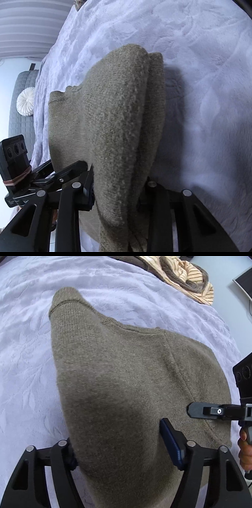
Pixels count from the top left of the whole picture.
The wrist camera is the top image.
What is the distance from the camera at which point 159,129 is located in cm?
7.3

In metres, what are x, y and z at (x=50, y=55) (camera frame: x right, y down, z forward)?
(-0.831, -0.829, 0.983)

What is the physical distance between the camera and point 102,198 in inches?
2.52

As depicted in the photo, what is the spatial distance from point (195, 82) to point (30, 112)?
1.463 metres

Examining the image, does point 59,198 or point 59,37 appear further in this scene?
point 59,37

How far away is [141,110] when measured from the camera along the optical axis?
2.59 inches

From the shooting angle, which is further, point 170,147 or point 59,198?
point 170,147

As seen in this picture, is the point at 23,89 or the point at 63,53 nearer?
the point at 63,53

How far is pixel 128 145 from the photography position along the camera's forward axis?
63 mm

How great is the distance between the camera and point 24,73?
115.8cm

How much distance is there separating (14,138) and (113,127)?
0.199 m

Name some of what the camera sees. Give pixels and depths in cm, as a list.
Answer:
- grey quilted headboard (21, 125): 99.3 cm

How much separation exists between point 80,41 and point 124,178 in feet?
1.022

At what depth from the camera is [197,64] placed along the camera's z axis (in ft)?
0.216

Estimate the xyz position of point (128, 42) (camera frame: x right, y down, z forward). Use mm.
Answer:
(6, -96, 113)

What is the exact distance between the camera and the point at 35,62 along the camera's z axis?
146.8 centimetres

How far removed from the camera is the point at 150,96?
7.2 centimetres

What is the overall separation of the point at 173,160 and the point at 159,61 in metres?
0.075
